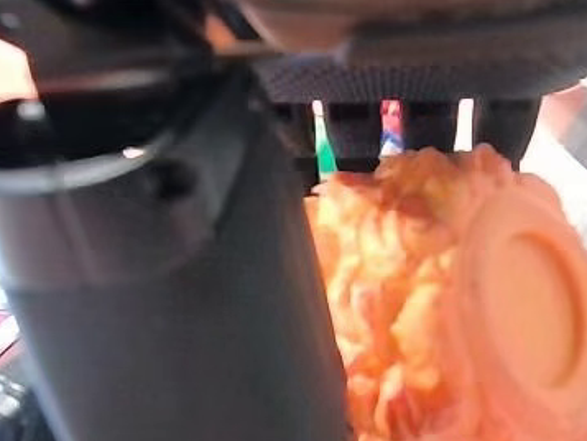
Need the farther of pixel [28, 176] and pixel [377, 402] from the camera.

Pixel [377, 402].

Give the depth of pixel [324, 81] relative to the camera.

About 2.7 in from the camera.

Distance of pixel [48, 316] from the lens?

Looks like 1.9 in.

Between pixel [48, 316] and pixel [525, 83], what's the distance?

Estimated: 2.5 in.

